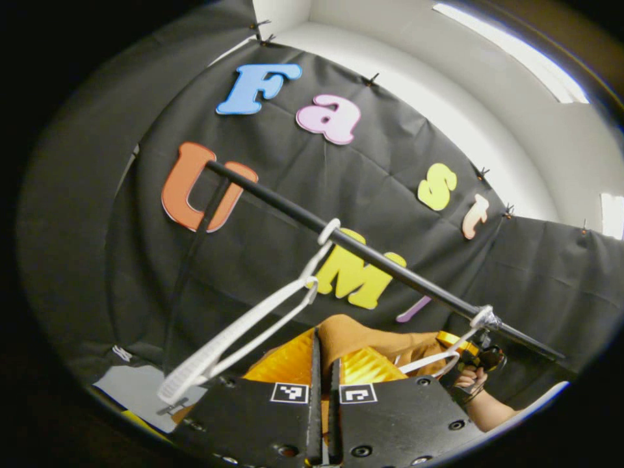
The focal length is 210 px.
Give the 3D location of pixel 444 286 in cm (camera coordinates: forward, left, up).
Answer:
(78.3, -60.2, -27.4)

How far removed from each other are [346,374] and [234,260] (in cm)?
62.1

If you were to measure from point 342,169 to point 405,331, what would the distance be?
0.826 meters

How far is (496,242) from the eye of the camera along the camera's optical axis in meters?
0.754

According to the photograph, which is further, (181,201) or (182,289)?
(181,201)

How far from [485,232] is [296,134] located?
997 millimetres

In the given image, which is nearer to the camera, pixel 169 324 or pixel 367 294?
pixel 169 324

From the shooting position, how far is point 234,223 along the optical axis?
1.991 ft

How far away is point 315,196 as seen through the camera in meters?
0.637

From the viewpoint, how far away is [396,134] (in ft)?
2.088

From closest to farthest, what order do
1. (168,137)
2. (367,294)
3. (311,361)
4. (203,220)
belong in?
(311,361)
(203,220)
(168,137)
(367,294)

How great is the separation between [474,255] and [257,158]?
40.89 inches

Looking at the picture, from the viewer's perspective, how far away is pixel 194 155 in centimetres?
52.0

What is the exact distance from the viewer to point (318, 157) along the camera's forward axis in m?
0.614

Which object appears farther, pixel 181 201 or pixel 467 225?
pixel 467 225

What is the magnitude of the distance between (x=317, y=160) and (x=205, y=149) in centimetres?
35.5

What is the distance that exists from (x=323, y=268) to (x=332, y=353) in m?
0.583

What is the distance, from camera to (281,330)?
705 mm

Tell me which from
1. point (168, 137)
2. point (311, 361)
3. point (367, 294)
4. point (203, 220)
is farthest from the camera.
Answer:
point (367, 294)

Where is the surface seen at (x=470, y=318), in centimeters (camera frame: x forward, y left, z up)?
(17.4, -18.7, -11.3)

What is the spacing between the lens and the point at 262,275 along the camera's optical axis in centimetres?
66.5

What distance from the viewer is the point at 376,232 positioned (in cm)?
69.1

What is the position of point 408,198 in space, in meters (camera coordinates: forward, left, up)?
(0.689, -0.349, 0.150)
